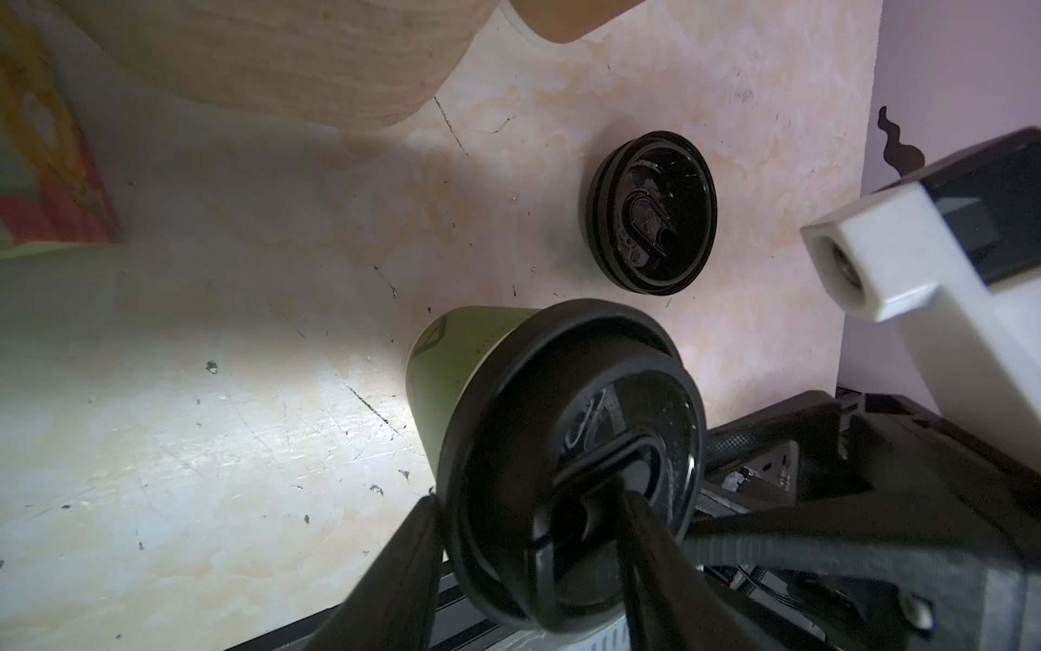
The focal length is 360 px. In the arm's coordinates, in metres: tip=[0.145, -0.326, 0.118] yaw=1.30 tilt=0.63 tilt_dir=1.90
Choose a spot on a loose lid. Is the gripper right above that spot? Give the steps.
Loose lid: pixel (654, 212)
Spot straight below the gripper: (524, 518)
Gap right in the image: about 0.155 m
Gap up in the image: about 0.093 m
Image right, in the arm's axes = (cos(yaw), sin(yaw)) = (cos(1.30), sin(1.30)) = (0.267, 0.964)
Image up, in the arm's axes = (-sin(yaw), cos(yaw)) = (-0.964, 0.267)
Move = gap right * image right + gap up * image up = 0.155 * (0.267, 0.964) + 0.093 * (-0.964, 0.267) = (-0.048, 0.174) m
New position = tip + move = (0.145, -0.326) + (-0.048, 0.174) = (0.097, -0.152) m
Length of the move = sqrt((-0.048)^2 + 0.174^2) = 0.180 m
Lined up (within 0.02 m)? 0.180 >= 0.02, so no
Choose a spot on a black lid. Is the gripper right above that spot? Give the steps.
Black lid: pixel (562, 429)
Spot straight below the gripper: (524, 518)
Gap right in the image: about 0.003 m
Gap up in the image: about 0.028 m
Image right, in the arm's axes = (cos(yaw), sin(yaw)) = (cos(1.30), sin(1.30)) = (0.267, 0.964)
Image up, in the arm's axes = (-sin(yaw), cos(yaw)) = (-0.964, 0.267)
Move = gap right * image right + gap up * image up = 0.003 * (0.267, 0.964) + 0.028 * (-0.964, 0.267) = (-0.026, 0.010) m
New position = tip + move = (0.145, -0.326) + (-0.026, 0.010) = (0.119, -0.316) m
Length of the move = sqrt((-0.026)^2 + 0.010^2) = 0.028 m
Lined up (within 0.02 m)? 0.028 >= 0.02, so no
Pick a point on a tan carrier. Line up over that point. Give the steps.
Tan carrier: pixel (269, 55)
Spot straight below the gripper: (524, 518)
Gap right in the image: about -0.049 m
Gap up in the image: about 0.104 m
Image right, in the arm's axes = (cos(yaw), sin(yaw)) = (cos(1.30), sin(1.30)) = (0.267, 0.964)
Image up, in the arm's axes = (-sin(yaw), cos(yaw)) = (-0.964, 0.267)
Move = gap right * image right + gap up * image up = -0.049 * (0.267, 0.964) + 0.104 * (-0.964, 0.267) = (-0.113, -0.019) m
New position = tip + move = (0.145, -0.326) + (-0.113, -0.019) = (0.032, -0.345) m
Length of the move = sqrt((-0.113)^2 + (-0.019)^2) = 0.115 m
Lined up to begin with (within 0.02 m)? 0.115 >= 0.02, so no
